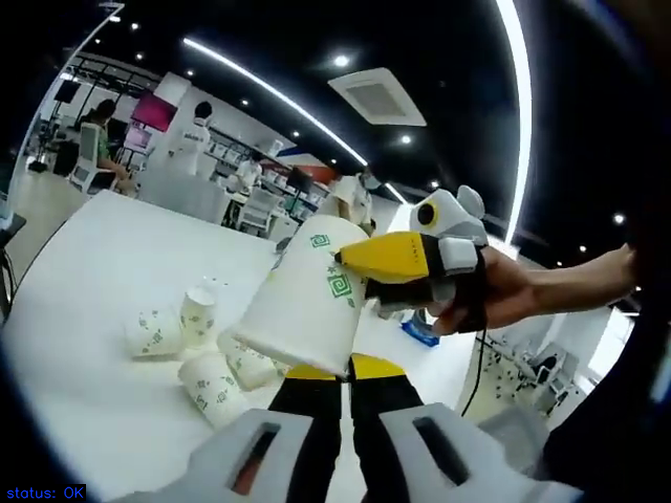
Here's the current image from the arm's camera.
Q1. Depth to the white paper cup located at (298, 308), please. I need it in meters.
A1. 0.09

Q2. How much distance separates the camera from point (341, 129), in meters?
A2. 3.89

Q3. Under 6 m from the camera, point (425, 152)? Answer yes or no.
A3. Yes

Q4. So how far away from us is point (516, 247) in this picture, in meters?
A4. 4.25

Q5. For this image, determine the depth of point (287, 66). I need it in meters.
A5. 2.32

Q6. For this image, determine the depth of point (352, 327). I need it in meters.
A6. 0.10

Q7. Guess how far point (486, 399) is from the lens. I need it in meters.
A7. 1.81

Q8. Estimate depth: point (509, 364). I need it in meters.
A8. 2.76

